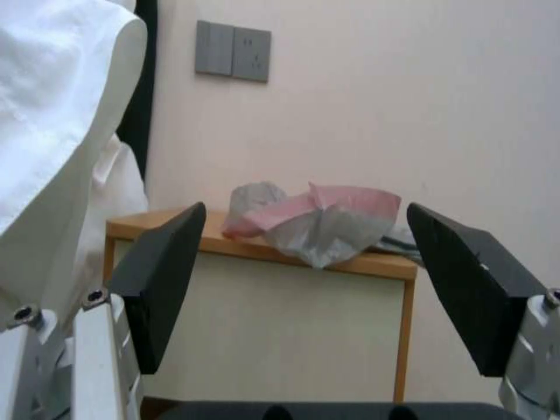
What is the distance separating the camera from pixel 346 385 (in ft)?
1.159

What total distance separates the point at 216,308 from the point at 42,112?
0.248 m

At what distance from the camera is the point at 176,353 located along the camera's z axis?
348mm

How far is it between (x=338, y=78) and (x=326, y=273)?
0.439m

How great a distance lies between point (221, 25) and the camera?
2.135ft

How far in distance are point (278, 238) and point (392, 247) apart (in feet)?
0.614

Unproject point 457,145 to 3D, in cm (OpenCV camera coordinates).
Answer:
(42.2, -11.4, 67.5)

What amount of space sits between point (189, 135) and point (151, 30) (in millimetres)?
189

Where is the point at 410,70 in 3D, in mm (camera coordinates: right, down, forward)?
(306, -244, 666)

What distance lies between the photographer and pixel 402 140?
672 millimetres

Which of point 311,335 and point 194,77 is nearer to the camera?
point 311,335

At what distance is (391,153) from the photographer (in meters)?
0.673

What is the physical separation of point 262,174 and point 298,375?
0.393m

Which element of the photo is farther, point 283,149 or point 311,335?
point 283,149

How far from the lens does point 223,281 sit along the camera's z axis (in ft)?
1.119

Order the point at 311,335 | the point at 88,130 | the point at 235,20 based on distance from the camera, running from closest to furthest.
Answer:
the point at 88,130, the point at 311,335, the point at 235,20

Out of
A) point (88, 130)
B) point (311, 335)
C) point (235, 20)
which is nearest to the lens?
point (88, 130)

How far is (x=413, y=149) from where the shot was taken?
0.673 metres

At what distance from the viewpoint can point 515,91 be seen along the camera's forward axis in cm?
67.1

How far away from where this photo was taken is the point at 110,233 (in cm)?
33.6

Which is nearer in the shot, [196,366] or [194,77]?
[196,366]

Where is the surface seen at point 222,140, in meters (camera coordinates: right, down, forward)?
(-0.135, -0.119, 0.665)

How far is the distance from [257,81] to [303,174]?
0.194 meters
